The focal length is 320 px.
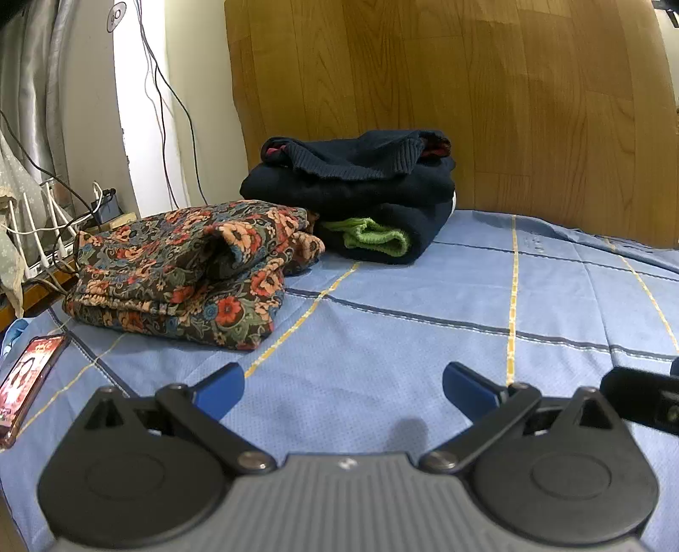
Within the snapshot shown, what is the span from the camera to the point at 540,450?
0.054 metres

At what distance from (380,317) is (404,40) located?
387 millimetres

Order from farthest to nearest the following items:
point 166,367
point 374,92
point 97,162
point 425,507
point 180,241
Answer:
point 97,162 → point 374,92 → point 180,241 → point 166,367 → point 425,507

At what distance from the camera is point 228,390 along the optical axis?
113mm

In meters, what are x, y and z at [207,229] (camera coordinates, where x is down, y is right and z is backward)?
(-0.038, -0.088, -0.186)

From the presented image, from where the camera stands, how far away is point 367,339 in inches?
7.87

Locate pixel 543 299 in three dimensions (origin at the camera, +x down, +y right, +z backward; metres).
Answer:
(0.008, 0.154, -0.212)

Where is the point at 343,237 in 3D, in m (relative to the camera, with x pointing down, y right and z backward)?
(-0.051, -0.002, -0.313)

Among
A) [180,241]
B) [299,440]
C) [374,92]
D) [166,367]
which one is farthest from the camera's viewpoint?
[374,92]

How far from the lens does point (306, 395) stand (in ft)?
0.535

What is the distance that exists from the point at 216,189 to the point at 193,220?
344 millimetres

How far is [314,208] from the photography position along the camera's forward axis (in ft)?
1.029

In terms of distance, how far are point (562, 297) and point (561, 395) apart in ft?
0.360

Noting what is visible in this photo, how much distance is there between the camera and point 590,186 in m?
0.326

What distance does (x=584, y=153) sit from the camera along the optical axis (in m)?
0.310

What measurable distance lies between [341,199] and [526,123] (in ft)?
0.910

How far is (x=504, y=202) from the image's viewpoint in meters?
0.393

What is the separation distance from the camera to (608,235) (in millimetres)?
341

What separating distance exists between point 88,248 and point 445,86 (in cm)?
47.5

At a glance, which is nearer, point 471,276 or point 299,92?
point 471,276

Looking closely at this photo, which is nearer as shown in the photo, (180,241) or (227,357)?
(227,357)

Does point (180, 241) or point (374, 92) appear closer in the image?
point (180, 241)

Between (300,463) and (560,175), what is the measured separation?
17.92 inches
